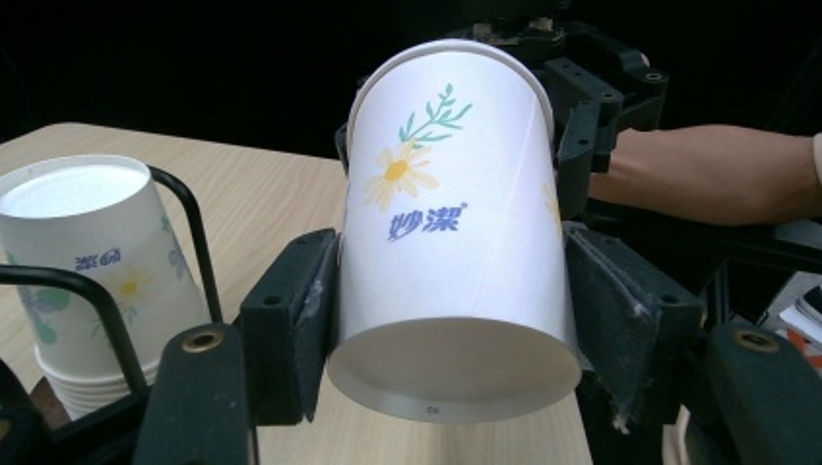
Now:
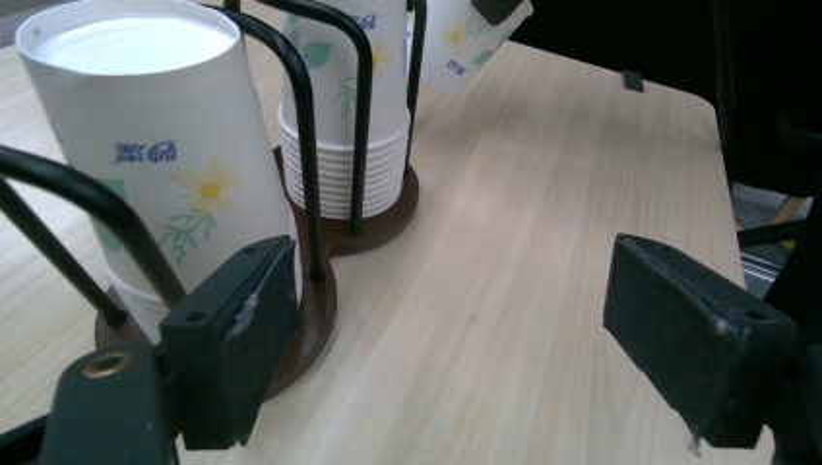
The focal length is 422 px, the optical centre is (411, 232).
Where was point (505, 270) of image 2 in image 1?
[344, 437]
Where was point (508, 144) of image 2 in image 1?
hidden
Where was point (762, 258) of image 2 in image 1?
hidden
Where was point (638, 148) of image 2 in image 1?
hidden
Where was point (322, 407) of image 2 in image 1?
out of view
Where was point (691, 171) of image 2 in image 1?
hidden
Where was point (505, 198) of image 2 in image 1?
hidden
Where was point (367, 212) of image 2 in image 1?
hidden
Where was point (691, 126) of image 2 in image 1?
hidden
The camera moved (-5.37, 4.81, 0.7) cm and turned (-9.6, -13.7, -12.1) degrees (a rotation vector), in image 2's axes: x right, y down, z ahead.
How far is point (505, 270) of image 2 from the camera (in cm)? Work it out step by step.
Match in image 1: (344, 437)
Lens distortion: small
Without the rotation = (344, 437) rotated by (9.6, 13.7, 12.1) degrees = (415, 346)
Disparity in x = 415 - 505 = -90 px
Pixels from centre = 415 - 411 = 4 px
Depth = (focal length * move right - pixels from centre * move ahead) / disparity = (422 * (-5.37) - 4 * 0.7) / (-90) = (-2266.14 - 2.8) / (-90) = -2268.94 / (-90) = 25.2 cm
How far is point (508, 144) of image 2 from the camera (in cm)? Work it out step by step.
Match in image 1: hidden, so can't triangulate
Depth by eye ~ 34.8 cm
